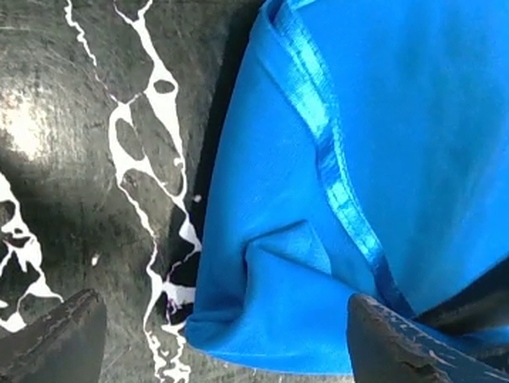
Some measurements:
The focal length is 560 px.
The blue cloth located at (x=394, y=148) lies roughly 12 centimetres from the fingertips.
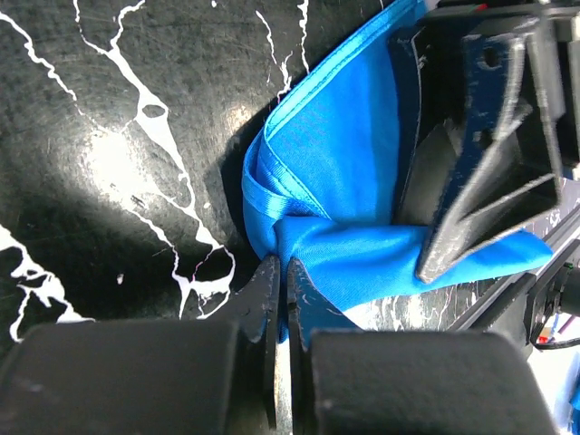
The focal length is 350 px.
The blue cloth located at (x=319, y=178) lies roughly 4 centimetres from the fingertips.
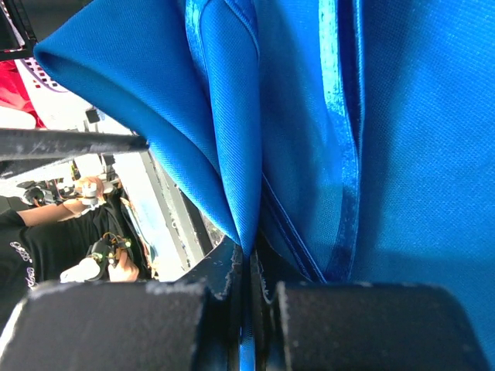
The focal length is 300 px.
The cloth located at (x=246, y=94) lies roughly 7 centimetres from the fingertips.
